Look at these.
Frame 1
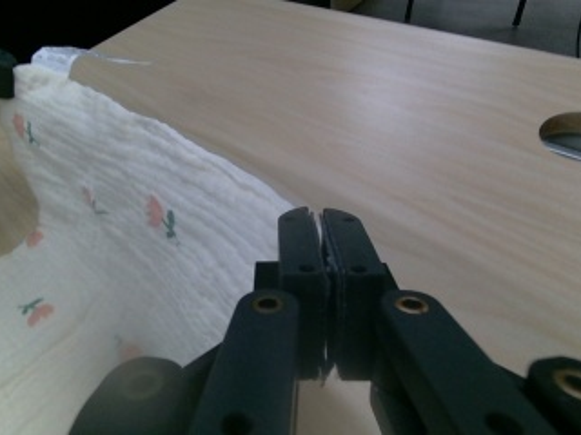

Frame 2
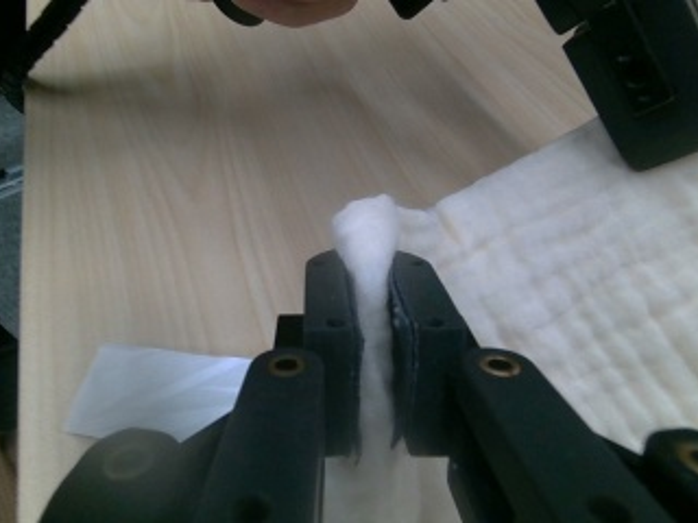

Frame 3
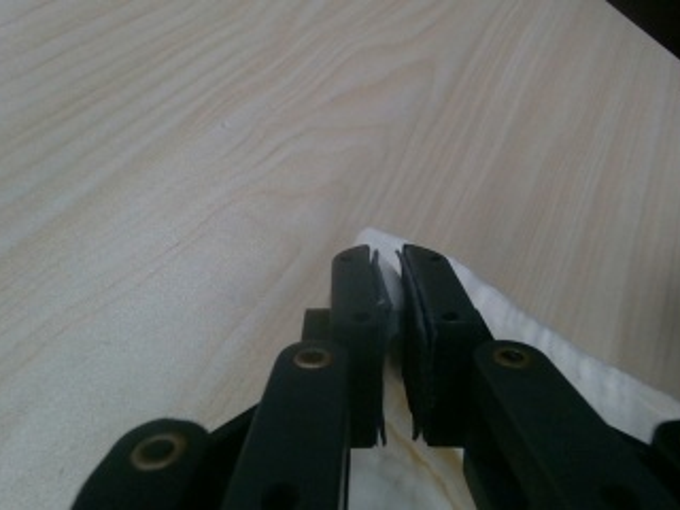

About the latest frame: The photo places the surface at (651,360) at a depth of 19.1 cm.
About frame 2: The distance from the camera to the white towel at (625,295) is 11.1 cm.
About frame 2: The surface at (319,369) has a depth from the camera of 6.8 cm.
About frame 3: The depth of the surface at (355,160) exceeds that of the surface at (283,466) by 12.8 cm.
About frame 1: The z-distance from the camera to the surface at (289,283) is 7.6 cm.
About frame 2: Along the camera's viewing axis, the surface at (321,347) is 7.6 cm out.
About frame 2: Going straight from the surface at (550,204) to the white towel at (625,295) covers 3.0 cm.
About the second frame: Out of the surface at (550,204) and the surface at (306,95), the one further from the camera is the surface at (306,95).
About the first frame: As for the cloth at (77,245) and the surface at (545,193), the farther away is the cloth at (77,245).
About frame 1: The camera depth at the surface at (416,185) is 25.6 cm.
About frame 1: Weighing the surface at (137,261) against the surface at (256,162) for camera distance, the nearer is the surface at (137,261).
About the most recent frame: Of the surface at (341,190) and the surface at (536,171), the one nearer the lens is the surface at (341,190).
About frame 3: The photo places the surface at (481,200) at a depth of 19.4 cm.
